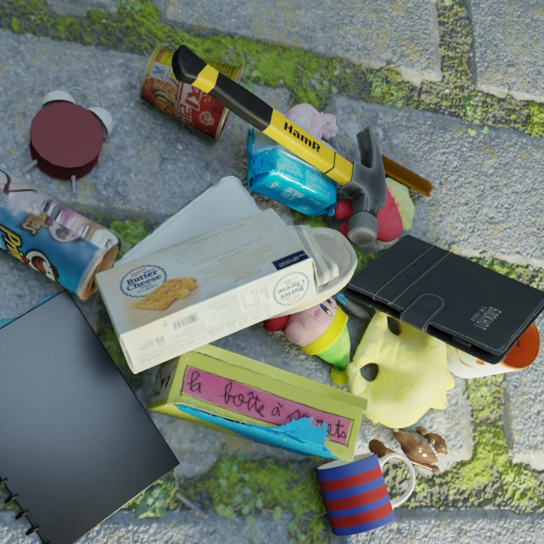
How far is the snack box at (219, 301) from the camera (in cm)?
72.0
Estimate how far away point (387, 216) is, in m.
0.919
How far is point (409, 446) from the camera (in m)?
0.854
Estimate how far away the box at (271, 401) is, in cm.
78.0
